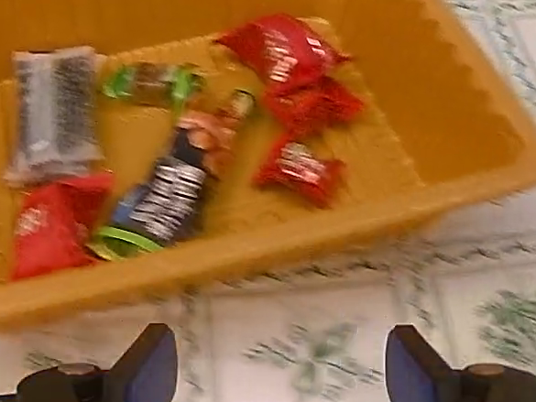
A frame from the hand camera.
[request] Depth-wise, which is further back, the small red candy at 281,49 or the red packet at 58,215?
[reply] The small red candy
[request] How distant is the small red candy at 281,49 from the red packet at 58,215 (meters)? Round it.
[reply] About 0.14 meters
[request] Is the small red candy at 281,49's width under 0.02 meters? Answer yes or no.
[reply] No
[request] What is the depth value of the orange tray (meters)? Round it.
[reply] About 0.32 meters
